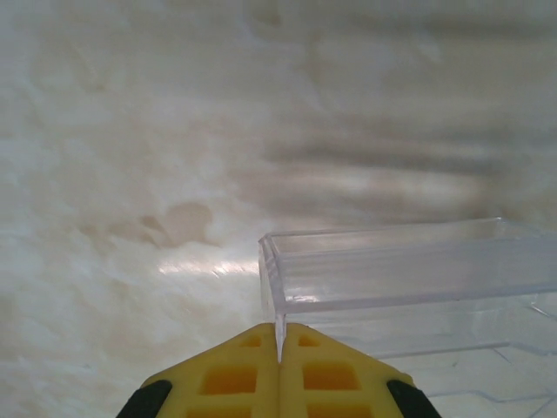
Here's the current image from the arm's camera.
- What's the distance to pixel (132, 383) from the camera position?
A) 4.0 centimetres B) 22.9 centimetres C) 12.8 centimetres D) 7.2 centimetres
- B
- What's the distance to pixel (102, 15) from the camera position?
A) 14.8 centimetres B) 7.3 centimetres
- A
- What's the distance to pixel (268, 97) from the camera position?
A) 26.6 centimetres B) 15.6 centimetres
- B
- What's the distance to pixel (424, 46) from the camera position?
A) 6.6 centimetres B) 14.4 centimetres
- B
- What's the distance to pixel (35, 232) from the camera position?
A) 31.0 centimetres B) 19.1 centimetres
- B
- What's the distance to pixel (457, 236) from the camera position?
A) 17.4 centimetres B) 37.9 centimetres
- A
